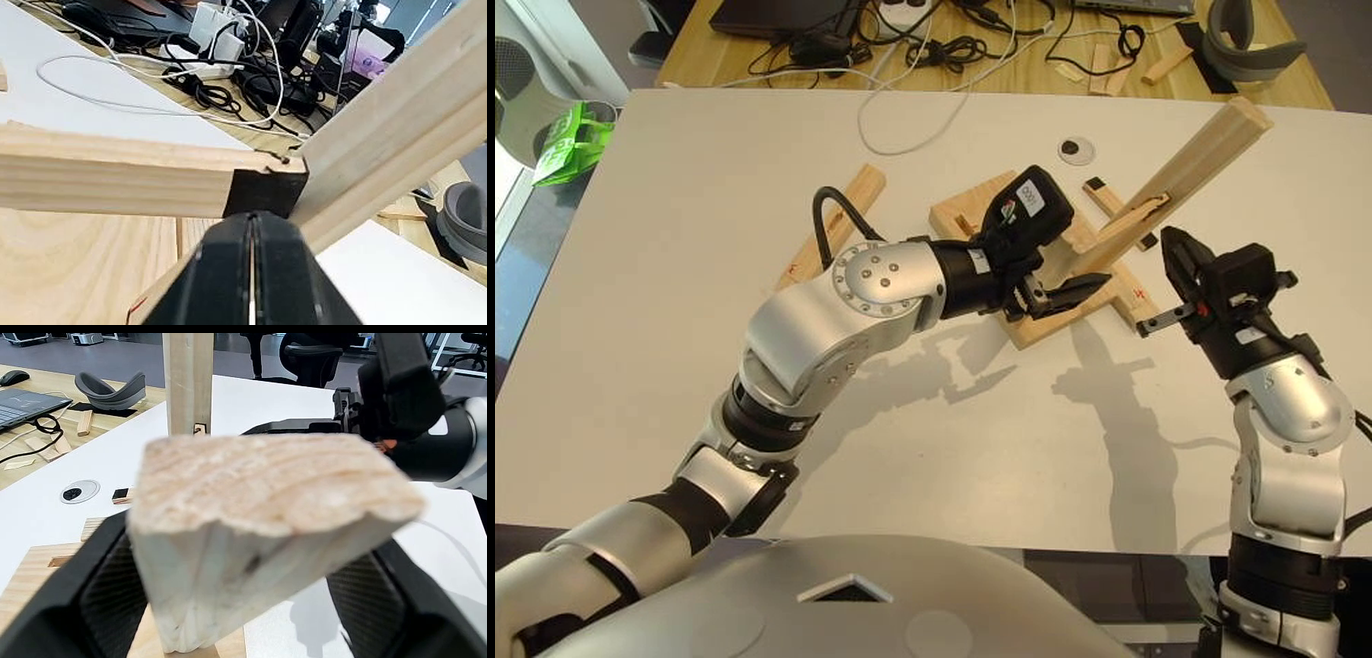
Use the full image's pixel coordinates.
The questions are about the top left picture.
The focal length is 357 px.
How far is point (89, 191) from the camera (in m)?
0.109
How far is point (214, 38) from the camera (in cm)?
69.9
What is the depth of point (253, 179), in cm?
11.8
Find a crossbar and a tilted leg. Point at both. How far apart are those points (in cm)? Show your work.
Crossbar: pixel (53, 170), depth ~ 10.2 cm
Tilted leg: pixel (442, 96), depth ~ 9.9 cm
Offset across the image ~ 11.0 cm
Depth offset = 10.2 - 9.9 = 0.3 cm
Distance = sqrt(offset across the image**2 + depth offset**2) = sqrt(11.0**2 + 0.3**2) = 11.0 cm
